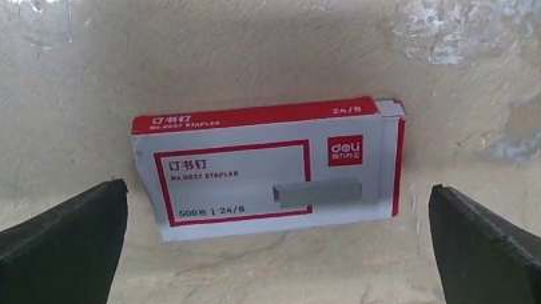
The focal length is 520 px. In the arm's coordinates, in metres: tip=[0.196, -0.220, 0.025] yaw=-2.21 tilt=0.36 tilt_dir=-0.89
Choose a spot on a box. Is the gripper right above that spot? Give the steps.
Box: at (281, 167)
Going straight down, the gripper lands at: (276, 188)
Error right in the picture ≈ 0.002 m
Error up in the picture ≈ 0.008 m
Picture right, in the arm's axes = (cos(yaw), sin(yaw)) = (cos(-2.21), sin(-2.21)) = (-0.597, -0.803)
Picture up, in the arm's axes = (-sin(yaw), cos(yaw)) = (0.803, -0.597)
Move = error right × picture right + error up × picture up = 0.002 × (-0.597, -0.803) + 0.008 × (0.803, -0.597) = (0.005, -0.006) m
Goal = tip + move = (0.196, -0.220) + (0.005, -0.006) = (0.201, -0.226) m
Length of the move = √(0.005² + (-0.006)²) = 0.008 m
Lined up (within 0.02 m)? 0.008 < 0.02, so yes
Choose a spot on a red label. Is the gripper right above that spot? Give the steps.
Red label: at (346, 147)
Going straight down, the gripper lands at: (276, 188)
Error right in the picture ≈ 0.020 m
Error up in the picture ≈ 0.014 m
Picture right, in the arm's axes = (cos(yaw), sin(yaw)) = (cos(-2.21), sin(-2.21)) = (-0.597, -0.803)
Picture up, in the arm's axes = (-sin(yaw), cos(yaw)) = (0.803, -0.597)
Move = error right × picture right + error up × picture up = 0.020 × (-0.597, -0.803) + 0.014 × (0.803, -0.597) = (-0.001, -0.024) m
Goal = tip + move = (0.196, -0.220) + (-0.001, -0.024) = (0.195, -0.244) m
Length of the move = √((-0.001)² + (-0.024)²) = 0.024 m
Lined up (within 0.02 m)? 0.024 ≥ 0.02, so no
